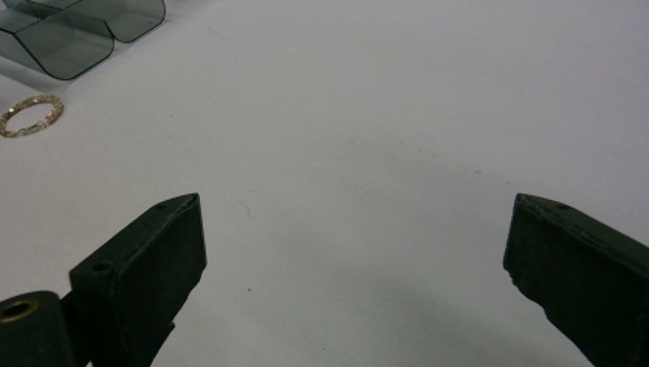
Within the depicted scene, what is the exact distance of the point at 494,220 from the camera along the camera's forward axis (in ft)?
0.494

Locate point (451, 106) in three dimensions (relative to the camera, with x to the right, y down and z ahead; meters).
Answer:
(0.076, -0.046, 0.202)

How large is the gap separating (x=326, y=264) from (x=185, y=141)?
120mm

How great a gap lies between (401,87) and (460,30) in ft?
0.281

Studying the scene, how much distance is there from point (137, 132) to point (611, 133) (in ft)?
0.897

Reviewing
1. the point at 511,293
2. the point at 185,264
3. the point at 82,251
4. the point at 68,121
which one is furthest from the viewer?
the point at 68,121

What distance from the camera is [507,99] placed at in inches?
7.87

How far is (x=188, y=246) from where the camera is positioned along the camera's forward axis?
0.081 m

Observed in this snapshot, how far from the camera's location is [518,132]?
0.183m

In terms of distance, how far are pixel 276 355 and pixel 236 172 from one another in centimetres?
9.7

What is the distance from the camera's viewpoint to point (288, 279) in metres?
0.142

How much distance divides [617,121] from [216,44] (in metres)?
0.279

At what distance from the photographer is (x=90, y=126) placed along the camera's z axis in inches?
8.85

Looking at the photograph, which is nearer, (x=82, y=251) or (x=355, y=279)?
(x=355, y=279)

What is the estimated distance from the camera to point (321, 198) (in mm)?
168

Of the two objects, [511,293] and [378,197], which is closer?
[511,293]

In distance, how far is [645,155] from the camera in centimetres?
16.5

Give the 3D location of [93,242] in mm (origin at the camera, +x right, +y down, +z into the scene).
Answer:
(-114, 29, 164)

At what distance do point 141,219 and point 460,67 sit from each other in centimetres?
21.8

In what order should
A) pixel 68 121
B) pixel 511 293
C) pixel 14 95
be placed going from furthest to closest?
pixel 14 95
pixel 68 121
pixel 511 293

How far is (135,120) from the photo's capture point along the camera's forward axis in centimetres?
22.4

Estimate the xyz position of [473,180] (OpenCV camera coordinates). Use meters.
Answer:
(0.073, -0.002, 0.165)
